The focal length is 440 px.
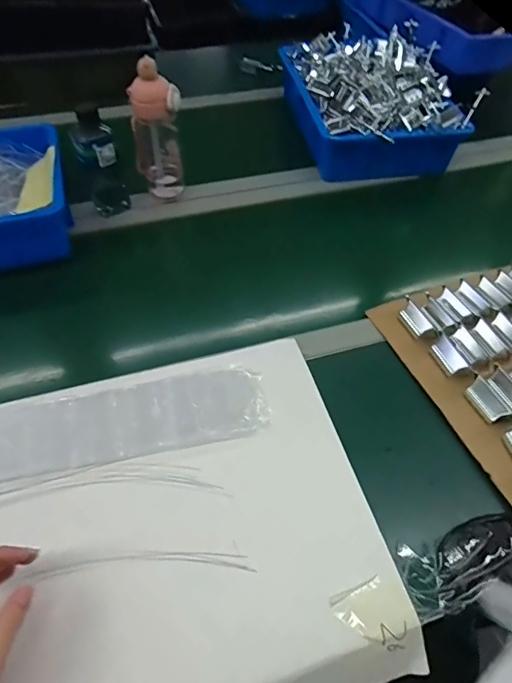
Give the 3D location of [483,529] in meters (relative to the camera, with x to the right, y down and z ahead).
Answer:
(0.227, 0.188, 0.435)

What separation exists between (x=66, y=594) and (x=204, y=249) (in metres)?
0.606

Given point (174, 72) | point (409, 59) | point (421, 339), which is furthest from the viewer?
point (174, 72)

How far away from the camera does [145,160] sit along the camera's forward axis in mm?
748

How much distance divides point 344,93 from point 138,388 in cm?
67.6

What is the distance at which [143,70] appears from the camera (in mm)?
616

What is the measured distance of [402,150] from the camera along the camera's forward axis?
77.9cm

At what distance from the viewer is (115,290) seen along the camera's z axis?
822 mm

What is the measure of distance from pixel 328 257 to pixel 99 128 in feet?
1.663

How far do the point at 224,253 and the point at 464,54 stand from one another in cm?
67.2

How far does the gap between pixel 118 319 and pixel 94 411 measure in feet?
1.428

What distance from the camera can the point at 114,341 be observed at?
3.023ft

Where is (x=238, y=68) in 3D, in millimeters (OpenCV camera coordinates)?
(-53, -828, 1321)

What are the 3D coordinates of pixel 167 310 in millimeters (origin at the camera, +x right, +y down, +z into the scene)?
(-193, -68, 946)

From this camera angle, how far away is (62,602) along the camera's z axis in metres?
0.393

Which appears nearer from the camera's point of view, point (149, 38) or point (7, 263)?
point (7, 263)

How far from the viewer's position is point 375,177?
806mm

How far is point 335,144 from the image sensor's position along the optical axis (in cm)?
76.4

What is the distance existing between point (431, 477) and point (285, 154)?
71.1 cm

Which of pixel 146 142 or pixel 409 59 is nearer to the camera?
pixel 146 142

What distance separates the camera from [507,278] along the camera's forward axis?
0.626 metres

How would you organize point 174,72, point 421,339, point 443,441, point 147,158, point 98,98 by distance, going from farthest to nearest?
point 174,72, point 98,98, point 147,158, point 421,339, point 443,441

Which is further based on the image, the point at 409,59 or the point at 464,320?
the point at 409,59
